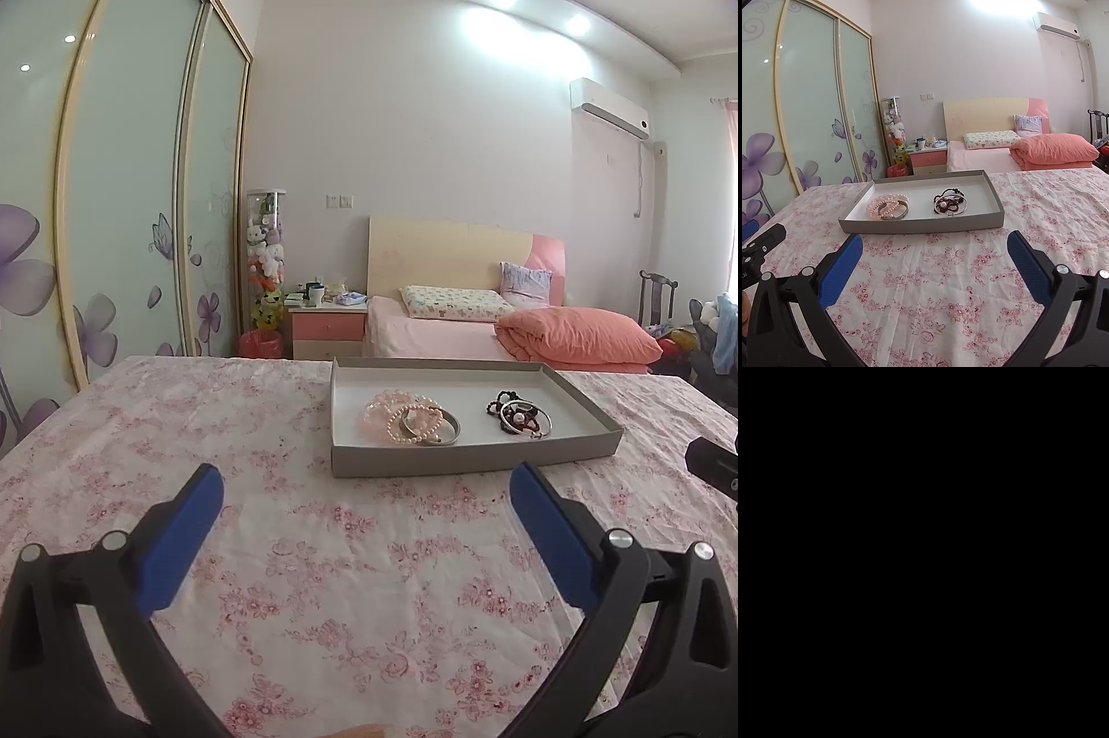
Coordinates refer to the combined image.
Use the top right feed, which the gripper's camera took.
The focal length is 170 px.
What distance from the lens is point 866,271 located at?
241 mm

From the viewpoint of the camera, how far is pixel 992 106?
197.8 cm

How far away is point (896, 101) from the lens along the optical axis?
81.71 inches

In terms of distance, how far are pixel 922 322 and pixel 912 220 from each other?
17.3cm

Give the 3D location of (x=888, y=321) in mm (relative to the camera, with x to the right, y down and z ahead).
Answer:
(-48, 168, 159)

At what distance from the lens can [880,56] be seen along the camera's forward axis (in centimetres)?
192.9

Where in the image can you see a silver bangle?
(950,203)

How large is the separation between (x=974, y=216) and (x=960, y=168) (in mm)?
1164

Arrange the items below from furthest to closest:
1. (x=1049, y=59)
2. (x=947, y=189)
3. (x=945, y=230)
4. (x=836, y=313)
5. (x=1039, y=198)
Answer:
(x=1049, y=59) → (x=947, y=189) → (x=1039, y=198) → (x=945, y=230) → (x=836, y=313)

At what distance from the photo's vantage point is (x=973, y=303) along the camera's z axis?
0.168 meters

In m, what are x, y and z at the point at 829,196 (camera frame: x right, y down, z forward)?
(-0.330, 0.045, 0.530)

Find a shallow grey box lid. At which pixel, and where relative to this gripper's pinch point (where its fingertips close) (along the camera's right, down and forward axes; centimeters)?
(921,224), offset (-1.5, 3.4, 16.8)

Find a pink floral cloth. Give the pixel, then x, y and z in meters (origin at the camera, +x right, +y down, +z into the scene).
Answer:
(1048, 225), at (0.225, 0.079, 0.255)

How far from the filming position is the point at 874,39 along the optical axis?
1806mm

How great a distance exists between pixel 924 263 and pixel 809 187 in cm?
115.7

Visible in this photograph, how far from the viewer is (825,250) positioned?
0.948 feet

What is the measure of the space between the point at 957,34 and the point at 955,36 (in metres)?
0.042

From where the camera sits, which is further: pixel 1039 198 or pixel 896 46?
pixel 896 46

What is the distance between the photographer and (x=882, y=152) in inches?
92.30

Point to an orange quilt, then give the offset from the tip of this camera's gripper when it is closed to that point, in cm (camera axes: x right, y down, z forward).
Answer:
[1054, 152], offset (89.5, -25.7, 84.3)

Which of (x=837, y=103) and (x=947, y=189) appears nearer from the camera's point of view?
(x=947, y=189)
